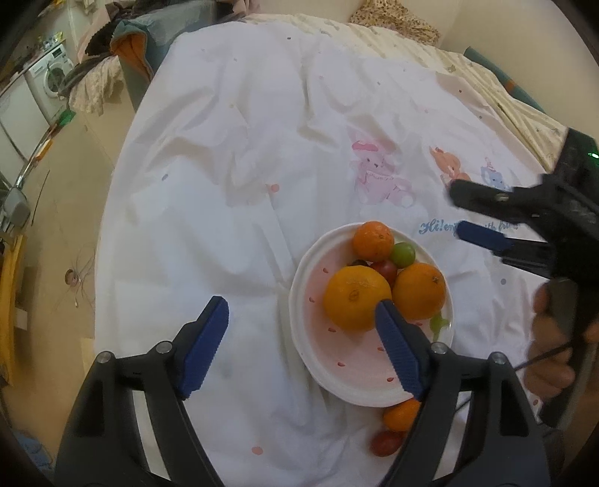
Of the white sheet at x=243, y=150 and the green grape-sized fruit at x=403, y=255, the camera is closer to the green grape-sized fruit.
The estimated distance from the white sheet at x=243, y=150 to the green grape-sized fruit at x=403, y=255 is twenty-three centimetres.
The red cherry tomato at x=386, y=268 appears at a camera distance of twenty-three centimetres.
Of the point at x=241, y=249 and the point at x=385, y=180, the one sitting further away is the point at x=385, y=180.
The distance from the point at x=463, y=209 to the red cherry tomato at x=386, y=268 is twenty-one centimetres.
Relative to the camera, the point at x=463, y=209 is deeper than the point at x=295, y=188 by four centimetres.
